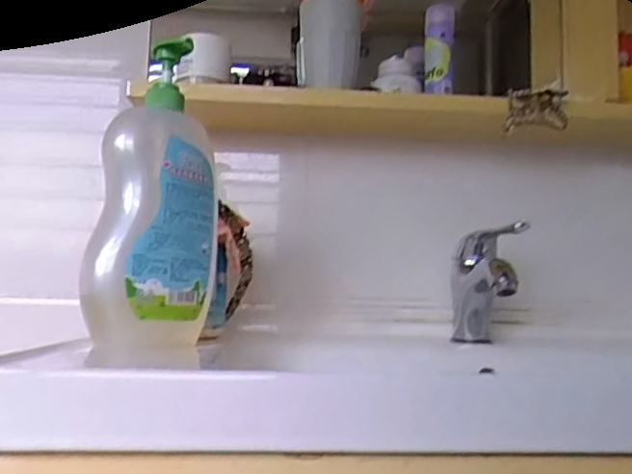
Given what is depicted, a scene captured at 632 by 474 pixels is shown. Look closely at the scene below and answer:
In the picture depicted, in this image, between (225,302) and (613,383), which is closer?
(225,302)

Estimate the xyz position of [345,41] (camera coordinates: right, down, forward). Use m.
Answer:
(0.035, -0.229, 0.703)

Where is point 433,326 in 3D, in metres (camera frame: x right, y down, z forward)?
(0.153, 0.116, 0.782)

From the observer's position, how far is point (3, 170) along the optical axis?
803 millimetres

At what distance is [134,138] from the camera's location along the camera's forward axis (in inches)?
20.64

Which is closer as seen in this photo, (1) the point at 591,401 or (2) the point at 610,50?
(2) the point at 610,50

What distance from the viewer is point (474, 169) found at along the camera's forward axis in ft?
2.415

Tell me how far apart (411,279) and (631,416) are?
18.87 inches

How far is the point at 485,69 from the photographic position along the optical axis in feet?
7.304

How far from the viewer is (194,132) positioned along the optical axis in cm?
54.3

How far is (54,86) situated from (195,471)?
0.653 m

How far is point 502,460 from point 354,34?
1.750ft

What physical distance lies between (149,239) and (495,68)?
1941mm

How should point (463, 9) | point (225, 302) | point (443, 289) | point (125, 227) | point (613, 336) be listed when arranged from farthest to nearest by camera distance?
point (463, 9) → point (613, 336) → point (443, 289) → point (225, 302) → point (125, 227)

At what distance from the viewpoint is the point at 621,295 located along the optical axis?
0.827 m

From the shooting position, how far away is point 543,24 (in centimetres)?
86.3

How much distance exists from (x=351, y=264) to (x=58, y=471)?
1.873 ft

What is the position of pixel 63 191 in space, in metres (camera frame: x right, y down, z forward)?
(-0.341, -0.062, 0.808)

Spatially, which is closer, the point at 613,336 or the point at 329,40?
the point at 329,40

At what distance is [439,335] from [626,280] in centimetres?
26.7

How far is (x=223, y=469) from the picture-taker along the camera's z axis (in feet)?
1.011

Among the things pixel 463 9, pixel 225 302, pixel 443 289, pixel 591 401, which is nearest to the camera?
pixel 225 302

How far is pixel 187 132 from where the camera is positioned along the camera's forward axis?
54.0 centimetres
